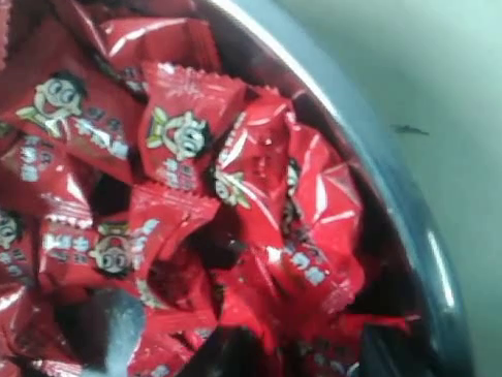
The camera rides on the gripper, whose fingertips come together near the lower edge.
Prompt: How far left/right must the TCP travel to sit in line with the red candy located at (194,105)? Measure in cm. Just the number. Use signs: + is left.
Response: 2.6

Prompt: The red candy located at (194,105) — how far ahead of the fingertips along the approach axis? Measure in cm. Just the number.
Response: 2.8

